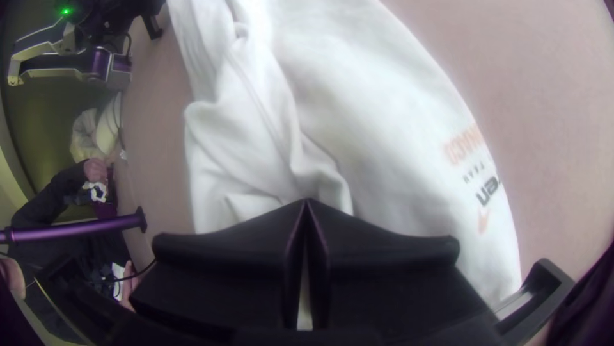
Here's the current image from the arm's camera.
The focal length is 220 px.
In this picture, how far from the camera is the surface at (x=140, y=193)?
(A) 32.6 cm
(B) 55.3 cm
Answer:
(A) 32.6 cm
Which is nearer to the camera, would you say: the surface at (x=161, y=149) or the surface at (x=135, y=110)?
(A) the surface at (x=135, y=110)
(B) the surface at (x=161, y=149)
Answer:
(B) the surface at (x=161, y=149)
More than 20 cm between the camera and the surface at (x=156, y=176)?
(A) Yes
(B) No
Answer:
(A) Yes
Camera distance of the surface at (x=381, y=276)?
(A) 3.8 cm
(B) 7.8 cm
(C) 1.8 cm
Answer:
(A) 3.8 cm
